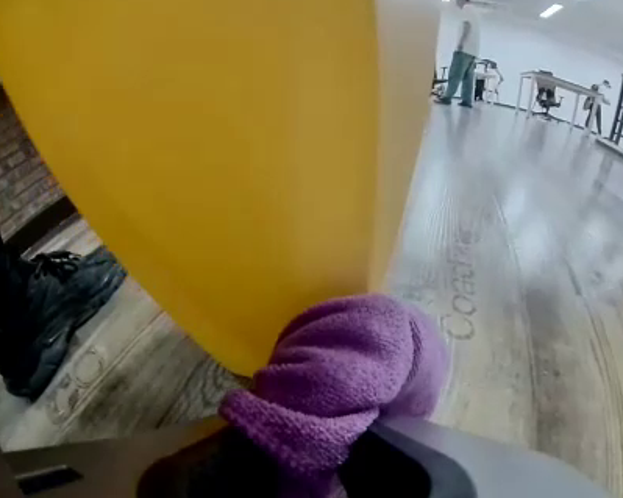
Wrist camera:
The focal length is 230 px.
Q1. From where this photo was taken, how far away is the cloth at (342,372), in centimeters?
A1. The depth is 7.1 centimeters.

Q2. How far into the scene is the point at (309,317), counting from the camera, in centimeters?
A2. Maybe 9.9 centimeters.

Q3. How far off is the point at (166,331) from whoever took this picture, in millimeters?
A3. It's about 236 millimeters away.

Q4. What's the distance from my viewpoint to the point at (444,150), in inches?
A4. That's 28.9 inches.

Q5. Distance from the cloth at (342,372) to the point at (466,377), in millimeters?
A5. 161 millimeters

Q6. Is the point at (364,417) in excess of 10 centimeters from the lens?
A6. No

